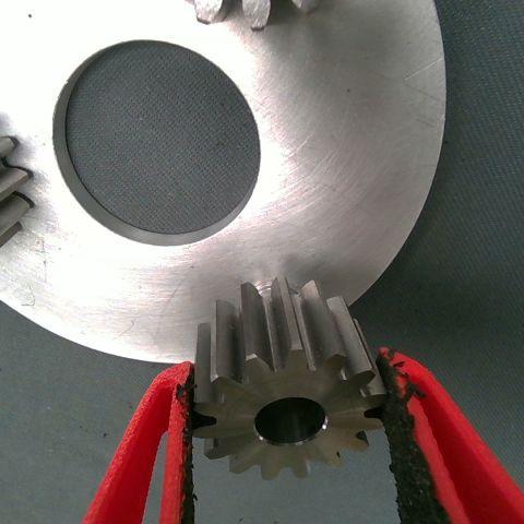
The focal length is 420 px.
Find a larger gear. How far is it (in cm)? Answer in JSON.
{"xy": [289, 384], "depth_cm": 8.3}
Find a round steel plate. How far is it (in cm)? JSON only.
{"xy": [343, 82], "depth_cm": 9.5}
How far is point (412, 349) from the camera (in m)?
0.140
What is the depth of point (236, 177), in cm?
11.1
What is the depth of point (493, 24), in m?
0.095
